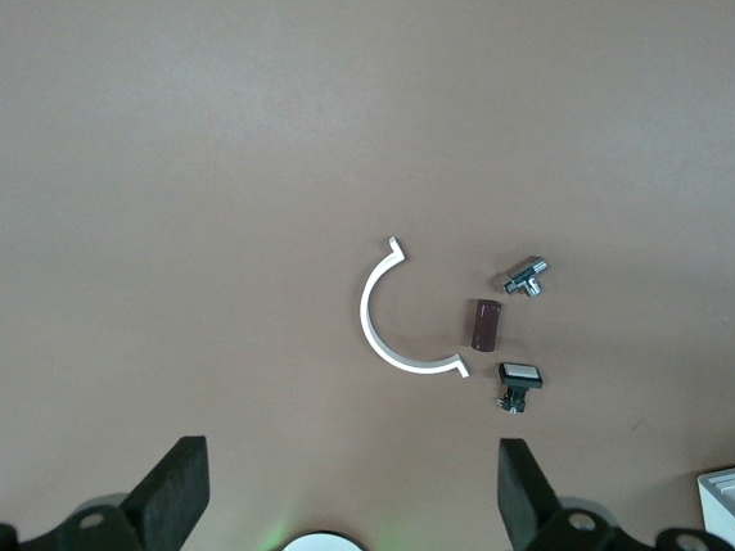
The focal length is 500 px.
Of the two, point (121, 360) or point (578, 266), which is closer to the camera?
point (578, 266)

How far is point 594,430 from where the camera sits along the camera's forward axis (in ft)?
2.157

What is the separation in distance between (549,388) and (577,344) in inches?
2.73

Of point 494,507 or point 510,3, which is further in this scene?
point 494,507

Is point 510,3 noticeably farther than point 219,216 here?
No

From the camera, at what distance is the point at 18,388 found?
711 millimetres

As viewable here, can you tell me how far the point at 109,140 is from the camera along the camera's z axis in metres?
0.624

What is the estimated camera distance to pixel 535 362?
64.3 cm

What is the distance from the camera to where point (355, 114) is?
0.594 m

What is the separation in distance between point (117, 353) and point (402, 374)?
39.0 centimetres

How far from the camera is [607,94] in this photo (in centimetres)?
56.6

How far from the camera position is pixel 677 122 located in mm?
566

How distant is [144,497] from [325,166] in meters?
0.526

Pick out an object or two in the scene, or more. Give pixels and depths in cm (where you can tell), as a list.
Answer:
- white half ring (365, 305)
- white cap (518, 384): 61.6 cm

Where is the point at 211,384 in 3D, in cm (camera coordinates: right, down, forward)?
(-21.3, 14.9, 68.6)

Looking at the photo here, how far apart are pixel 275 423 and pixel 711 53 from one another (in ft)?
2.308

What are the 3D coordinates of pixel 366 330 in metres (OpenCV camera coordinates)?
(0.000, 0.070, 0.628)

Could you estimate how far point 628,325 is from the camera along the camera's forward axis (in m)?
0.623
